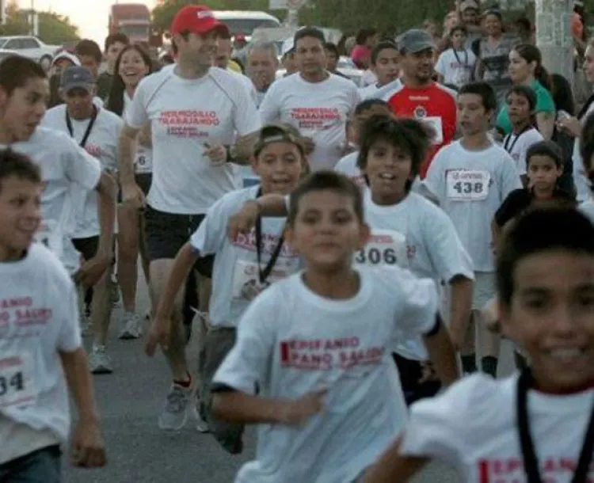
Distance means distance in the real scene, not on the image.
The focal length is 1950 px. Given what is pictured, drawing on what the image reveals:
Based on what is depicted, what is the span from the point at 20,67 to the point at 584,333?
16.5 ft

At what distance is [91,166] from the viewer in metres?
9.09

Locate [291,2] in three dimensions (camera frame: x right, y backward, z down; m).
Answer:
(-0.09, -35.25, -4.32)

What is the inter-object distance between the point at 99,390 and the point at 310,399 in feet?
22.4

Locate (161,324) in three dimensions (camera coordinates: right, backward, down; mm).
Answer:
(-553, -7945, 337)

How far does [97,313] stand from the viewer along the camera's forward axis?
1234 cm

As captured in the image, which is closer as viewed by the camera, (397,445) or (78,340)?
(397,445)

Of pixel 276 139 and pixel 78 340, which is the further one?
pixel 276 139

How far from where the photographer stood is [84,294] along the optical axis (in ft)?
48.3

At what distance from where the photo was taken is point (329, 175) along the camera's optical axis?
5.88 meters

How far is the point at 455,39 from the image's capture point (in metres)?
20.1

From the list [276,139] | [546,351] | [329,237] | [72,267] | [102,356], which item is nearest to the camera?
[546,351]

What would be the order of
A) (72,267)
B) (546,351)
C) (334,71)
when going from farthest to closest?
(334,71) > (72,267) > (546,351)

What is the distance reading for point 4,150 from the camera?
21.1 ft

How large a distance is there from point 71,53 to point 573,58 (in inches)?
203

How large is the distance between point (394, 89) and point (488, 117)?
1.39 meters

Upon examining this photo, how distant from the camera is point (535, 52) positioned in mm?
15102

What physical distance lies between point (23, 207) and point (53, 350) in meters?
0.47

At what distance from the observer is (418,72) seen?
40.5 ft

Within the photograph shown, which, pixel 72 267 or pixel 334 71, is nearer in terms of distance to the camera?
pixel 72 267

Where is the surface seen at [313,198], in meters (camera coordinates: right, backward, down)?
(0.05, -5.77, -0.13)

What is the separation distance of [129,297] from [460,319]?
243 inches

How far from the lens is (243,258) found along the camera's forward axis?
311 inches
